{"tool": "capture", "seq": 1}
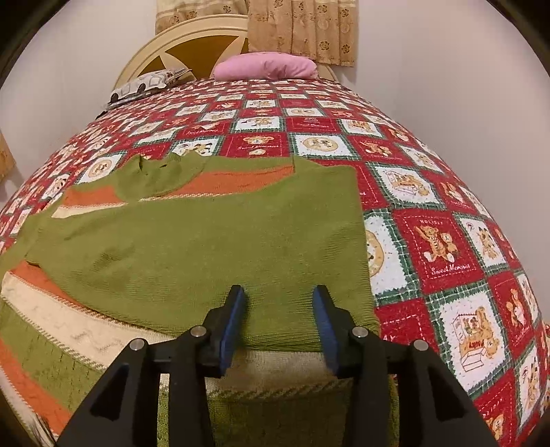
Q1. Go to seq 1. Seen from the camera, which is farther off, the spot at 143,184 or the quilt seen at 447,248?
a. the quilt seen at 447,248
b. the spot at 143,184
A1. b.

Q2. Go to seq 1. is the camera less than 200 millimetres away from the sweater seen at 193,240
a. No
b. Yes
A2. b.

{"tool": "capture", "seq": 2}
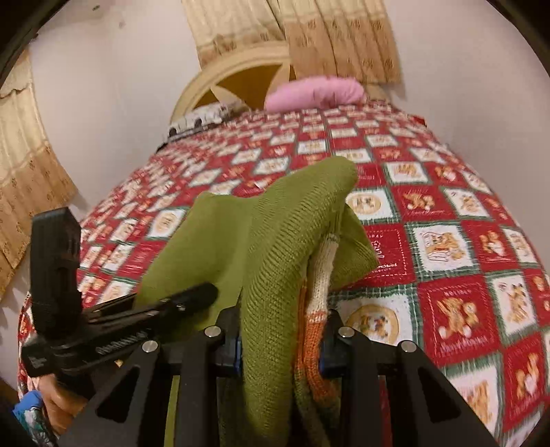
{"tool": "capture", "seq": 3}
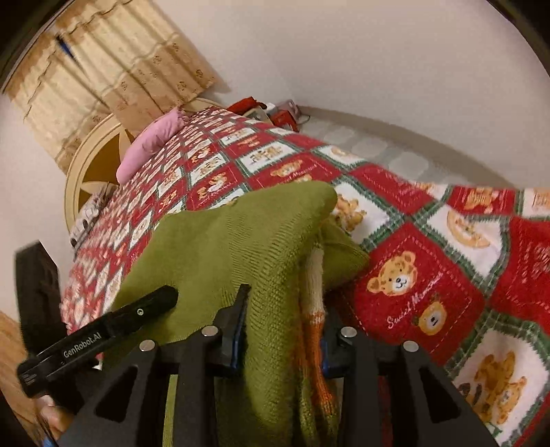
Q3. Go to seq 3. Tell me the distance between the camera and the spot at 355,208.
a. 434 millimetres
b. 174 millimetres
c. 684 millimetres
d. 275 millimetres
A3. b.

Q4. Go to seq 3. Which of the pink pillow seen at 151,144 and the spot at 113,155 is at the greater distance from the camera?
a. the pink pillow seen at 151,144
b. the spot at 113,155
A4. b.

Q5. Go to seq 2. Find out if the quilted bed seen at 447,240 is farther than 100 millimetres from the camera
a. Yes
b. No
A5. a.

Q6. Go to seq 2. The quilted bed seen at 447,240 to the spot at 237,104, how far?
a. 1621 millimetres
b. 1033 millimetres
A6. a.

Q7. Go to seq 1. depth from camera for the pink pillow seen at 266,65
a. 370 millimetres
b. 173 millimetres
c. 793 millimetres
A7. c.

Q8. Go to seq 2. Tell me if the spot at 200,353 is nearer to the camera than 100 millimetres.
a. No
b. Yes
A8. b.

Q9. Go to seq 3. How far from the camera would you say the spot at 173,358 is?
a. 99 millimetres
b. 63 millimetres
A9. b.

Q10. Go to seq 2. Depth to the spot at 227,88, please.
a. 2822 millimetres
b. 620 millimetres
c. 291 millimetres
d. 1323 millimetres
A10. d.

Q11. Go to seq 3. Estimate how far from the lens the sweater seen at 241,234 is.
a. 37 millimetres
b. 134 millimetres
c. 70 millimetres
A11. b.

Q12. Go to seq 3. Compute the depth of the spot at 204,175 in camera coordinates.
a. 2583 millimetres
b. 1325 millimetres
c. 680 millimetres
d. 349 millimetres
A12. d.

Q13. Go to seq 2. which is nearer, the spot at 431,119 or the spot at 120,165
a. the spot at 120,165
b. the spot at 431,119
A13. b.

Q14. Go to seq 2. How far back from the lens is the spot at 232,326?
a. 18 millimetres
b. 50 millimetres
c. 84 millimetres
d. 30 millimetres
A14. c.

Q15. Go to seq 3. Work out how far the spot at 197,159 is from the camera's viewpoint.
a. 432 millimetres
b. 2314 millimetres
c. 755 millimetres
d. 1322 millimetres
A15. a.

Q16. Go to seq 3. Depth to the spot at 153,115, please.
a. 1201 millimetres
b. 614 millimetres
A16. a.

